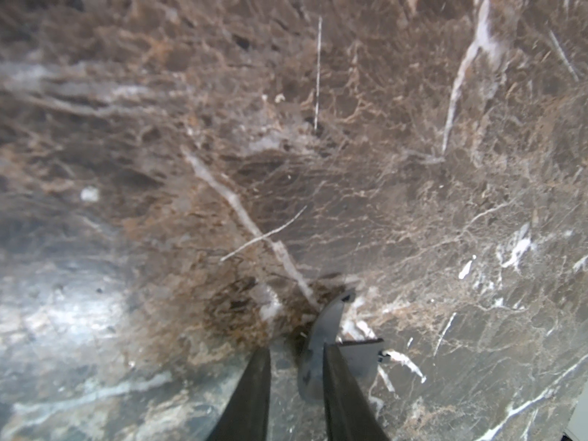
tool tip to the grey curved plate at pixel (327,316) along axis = 1.4 centimetres
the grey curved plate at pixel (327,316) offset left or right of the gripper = right: 1.2 centimetres
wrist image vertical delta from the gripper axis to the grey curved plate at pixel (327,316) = up: 0.6 centimetres
